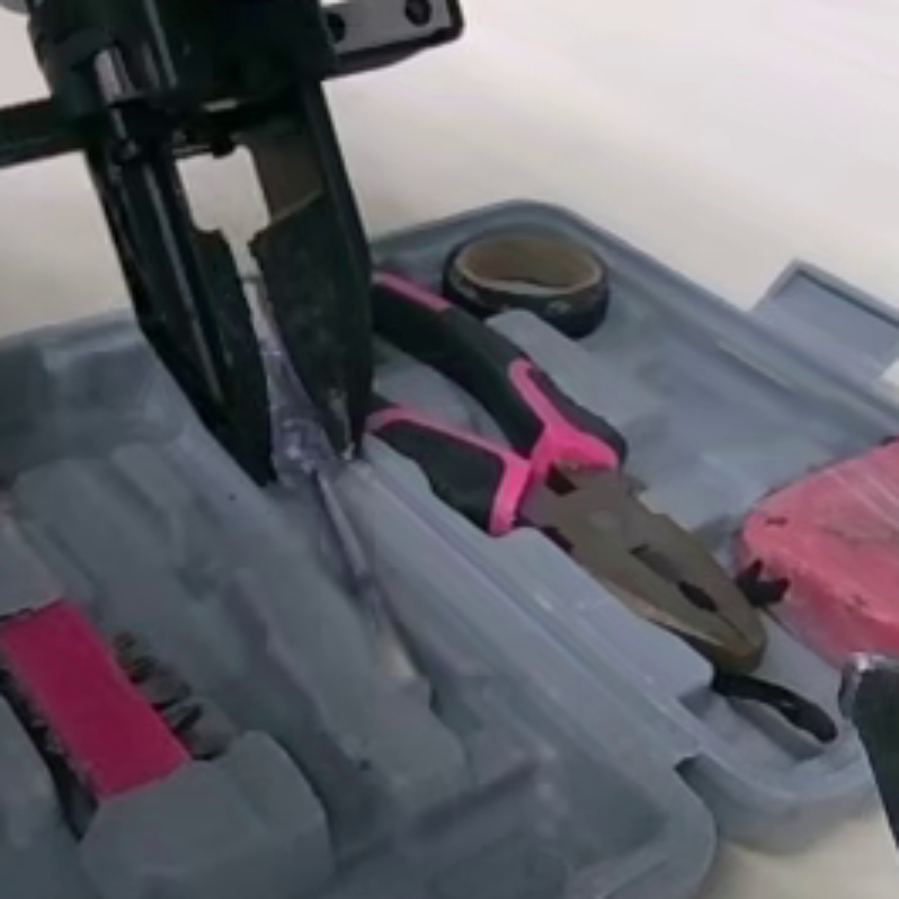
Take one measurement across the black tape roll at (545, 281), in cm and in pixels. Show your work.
Physical size ≈ 4.2 cm
Endpoints: (450, 260), (608, 295)
Size in the image = √((608 - 450)² + (295 - 260)²) = 162 px
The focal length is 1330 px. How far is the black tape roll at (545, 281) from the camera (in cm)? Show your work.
Depth = focal length · physical size / size in the image = 1330 · 4.2 / 162 = 34.5 cm
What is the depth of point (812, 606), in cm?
26.1
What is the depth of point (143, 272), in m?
0.258
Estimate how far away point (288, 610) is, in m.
0.257
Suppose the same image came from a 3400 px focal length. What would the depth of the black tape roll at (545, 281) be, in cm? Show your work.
Depth = focal length · physical size / size in the image = 3400 · 4.2 / 162 = 88.1 cm
